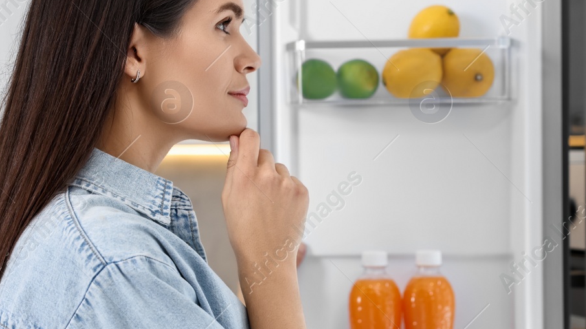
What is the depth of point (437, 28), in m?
1.176
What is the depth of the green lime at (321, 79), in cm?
118.1
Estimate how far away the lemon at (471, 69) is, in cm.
116.1
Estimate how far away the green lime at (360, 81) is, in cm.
117.6
